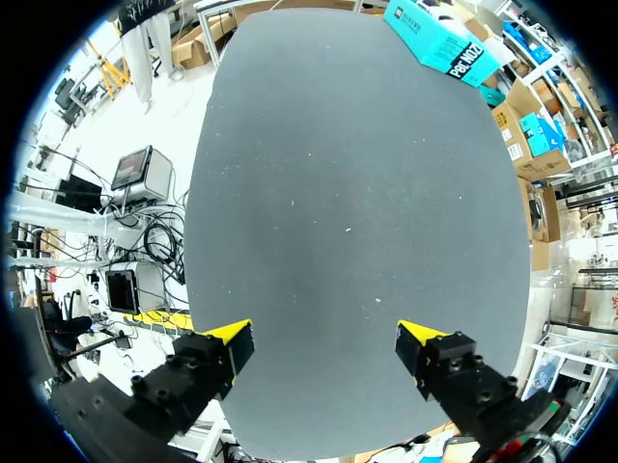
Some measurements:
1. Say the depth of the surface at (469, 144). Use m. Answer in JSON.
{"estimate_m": 0.293}
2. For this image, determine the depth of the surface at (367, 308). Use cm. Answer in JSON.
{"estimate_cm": 24.7}
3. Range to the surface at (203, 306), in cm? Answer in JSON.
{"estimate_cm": 22.4}
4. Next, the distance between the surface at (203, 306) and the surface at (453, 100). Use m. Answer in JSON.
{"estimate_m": 0.623}
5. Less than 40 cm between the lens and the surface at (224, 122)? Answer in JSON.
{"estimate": true}
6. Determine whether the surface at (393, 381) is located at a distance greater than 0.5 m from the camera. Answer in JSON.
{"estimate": false}
